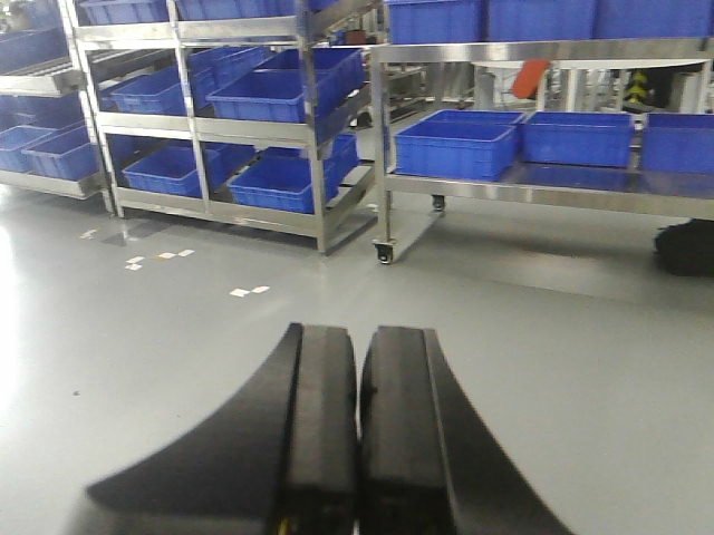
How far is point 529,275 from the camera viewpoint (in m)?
2.103

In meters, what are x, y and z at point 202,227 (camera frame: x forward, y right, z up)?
(2.787, -0.695, 0.076)

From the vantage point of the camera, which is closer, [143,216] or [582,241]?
[582,241]

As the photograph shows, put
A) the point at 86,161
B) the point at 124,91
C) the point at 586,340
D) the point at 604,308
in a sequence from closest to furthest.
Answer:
the point at 586,340
the point at 604,308
the point at 124,91
the point at 86,161

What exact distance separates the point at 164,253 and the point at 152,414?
114.8 cm

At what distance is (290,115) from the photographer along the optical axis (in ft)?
7.315

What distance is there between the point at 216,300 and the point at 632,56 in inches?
62.59

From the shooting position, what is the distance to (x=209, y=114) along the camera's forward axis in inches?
98.36

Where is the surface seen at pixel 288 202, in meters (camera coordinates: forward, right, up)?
(2.397, -0.228, 0.177)

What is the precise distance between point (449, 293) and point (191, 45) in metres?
1.477

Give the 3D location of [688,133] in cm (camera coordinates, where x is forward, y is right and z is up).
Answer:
(196.1, 122.4, 38.7)

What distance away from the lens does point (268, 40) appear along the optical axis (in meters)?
2.188

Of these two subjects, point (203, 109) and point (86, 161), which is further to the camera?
point (86, 161)

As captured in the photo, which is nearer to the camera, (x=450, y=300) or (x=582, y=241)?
(x=450, y=300)

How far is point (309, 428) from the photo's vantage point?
0.086 m

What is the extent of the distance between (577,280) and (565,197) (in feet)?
1.127

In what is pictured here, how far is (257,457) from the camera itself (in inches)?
2.97

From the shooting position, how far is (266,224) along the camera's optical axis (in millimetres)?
2487

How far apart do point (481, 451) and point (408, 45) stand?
6.773 feet

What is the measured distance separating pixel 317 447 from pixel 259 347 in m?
1.721

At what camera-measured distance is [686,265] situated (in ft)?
6.639

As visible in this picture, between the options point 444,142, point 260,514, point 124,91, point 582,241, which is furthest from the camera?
point 124,91

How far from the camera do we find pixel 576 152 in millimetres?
2166
